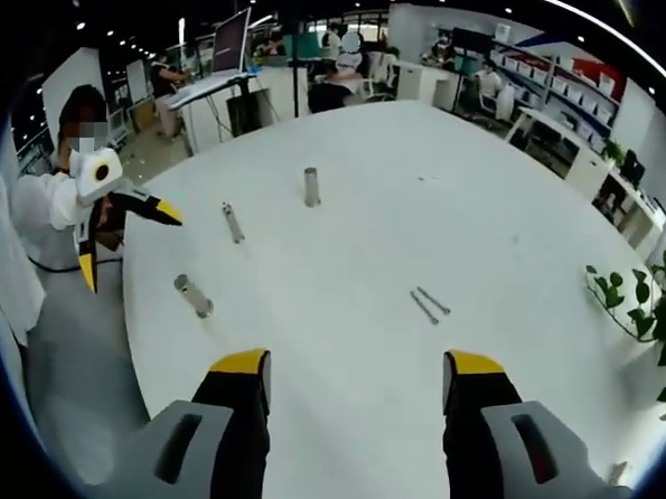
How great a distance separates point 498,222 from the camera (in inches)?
14.22

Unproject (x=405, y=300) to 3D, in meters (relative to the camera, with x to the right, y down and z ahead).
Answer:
(0.087, 0.061, 0.271)

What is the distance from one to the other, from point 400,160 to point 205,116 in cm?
196.0

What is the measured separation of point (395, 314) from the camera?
26.0cm

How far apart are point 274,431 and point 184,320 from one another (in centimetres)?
17.5

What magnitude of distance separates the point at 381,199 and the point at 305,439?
36.5 centimetres

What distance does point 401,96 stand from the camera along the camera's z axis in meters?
2.845

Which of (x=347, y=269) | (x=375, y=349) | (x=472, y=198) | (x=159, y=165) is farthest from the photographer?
(x=159, y=165)

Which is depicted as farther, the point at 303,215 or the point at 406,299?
the point at 303,215

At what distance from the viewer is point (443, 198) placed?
40.1 centimetres

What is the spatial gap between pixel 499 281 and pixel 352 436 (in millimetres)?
282

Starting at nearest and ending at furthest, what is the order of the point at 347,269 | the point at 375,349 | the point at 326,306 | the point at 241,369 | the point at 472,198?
the point at 241,369 → the point at 375,349 → the point at 326,306 → the point at 347,269 → the point at 472,198

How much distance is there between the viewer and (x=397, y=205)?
1.263ft

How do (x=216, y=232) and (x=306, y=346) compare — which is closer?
(x=306, y=346)

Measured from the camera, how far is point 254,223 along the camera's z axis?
0.363 meters

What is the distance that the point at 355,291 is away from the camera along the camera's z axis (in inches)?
11.07

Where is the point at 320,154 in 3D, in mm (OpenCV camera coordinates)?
(-29, -213, 505)

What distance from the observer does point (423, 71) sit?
237.3 cm

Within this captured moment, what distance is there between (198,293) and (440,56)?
4.600 m

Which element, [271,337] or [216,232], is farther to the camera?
[216,232]

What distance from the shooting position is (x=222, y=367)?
84 mm

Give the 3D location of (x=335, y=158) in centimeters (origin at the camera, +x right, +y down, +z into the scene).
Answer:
(0.4, -19.9, 49.2)

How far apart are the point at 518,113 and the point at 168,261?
4.708 meters
